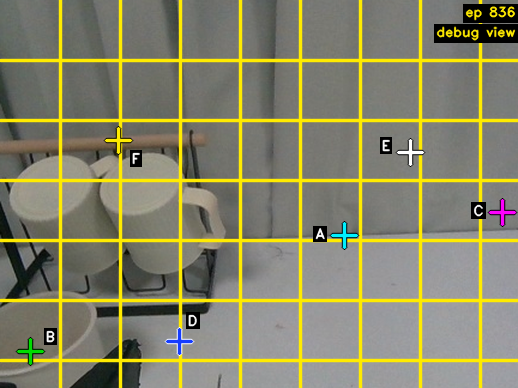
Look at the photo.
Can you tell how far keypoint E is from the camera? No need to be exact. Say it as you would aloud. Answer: five hundred sixty-seven millimetres
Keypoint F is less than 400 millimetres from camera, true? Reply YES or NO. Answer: NO
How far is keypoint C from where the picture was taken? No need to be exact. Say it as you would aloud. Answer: six hundred twenty-five millimetres
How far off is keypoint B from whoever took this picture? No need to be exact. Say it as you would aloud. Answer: four hundred eight millimetres
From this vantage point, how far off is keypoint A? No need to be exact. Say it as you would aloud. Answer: six hundred forty-seven millimetres
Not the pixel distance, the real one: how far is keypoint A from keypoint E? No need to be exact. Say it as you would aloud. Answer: one hundred forty-six millimetres
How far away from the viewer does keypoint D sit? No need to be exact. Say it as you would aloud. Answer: four hundred sixty-nine millimetres
